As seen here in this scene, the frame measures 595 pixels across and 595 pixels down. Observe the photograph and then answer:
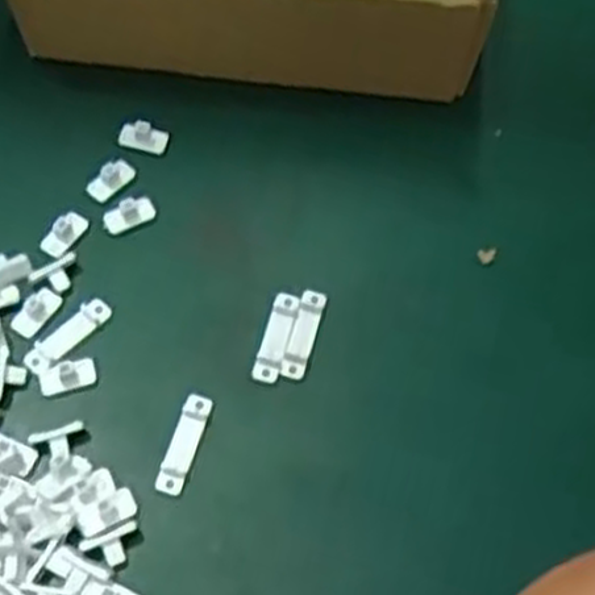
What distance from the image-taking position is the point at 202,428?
14.98 inches

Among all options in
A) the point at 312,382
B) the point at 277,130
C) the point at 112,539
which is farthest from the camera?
the point at 277,130

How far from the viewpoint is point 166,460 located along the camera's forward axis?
0.374m

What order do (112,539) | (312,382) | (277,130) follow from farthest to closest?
(277,130)
(312,382)
(112,539)

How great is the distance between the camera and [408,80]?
1.449ft

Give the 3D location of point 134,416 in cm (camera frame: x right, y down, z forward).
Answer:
(-6.0, 4.3, 38.4)

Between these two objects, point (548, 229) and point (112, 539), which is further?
point (548, 229)

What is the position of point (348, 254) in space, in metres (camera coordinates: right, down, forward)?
(0.020, -0.017, 0.414)

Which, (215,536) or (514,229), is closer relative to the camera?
(215,536)

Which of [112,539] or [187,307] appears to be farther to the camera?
[187,307]

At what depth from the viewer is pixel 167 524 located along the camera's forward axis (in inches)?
14.45

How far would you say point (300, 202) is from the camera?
426 mm

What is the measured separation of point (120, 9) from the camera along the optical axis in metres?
0.411

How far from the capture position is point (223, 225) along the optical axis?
0.422 meters

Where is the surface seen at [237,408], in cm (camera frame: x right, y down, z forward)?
(-2.2, 4.1, 38.8)

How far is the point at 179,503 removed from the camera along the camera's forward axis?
0.371 m

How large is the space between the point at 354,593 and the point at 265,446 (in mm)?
59

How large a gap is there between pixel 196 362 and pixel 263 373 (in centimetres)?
2.6

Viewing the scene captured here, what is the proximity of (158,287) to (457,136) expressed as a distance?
0.147 m

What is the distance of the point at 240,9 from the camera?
40.4cm

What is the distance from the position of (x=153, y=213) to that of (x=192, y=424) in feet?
0.299

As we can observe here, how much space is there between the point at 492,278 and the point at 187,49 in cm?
16.1

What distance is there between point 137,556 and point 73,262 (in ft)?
0.379
